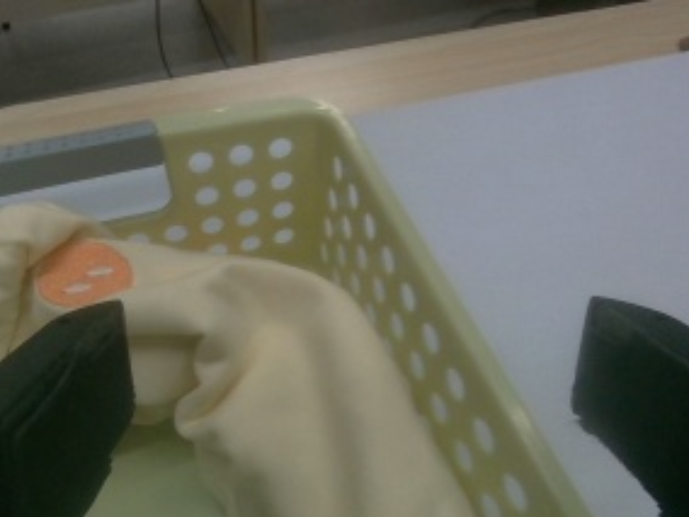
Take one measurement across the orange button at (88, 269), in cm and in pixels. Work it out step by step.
Real span ≈ 2.8 cm
Opposite edges: (36, 287), (124, 258)
Apparent span = √((124 − 36)² + (287 − 258)²) = 93 px
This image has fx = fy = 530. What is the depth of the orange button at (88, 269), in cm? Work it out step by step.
Depth = focal length × real span / apparent span = 530 × 2.8 / 93 = 16.0 cm
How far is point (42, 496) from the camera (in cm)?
6.6
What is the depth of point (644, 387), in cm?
7.8
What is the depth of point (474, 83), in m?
0.378
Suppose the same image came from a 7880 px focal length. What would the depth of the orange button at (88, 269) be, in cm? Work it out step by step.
Depth = focal length × real span / apparent span = 7880 × 2.8 / 93 = 237.2 cm
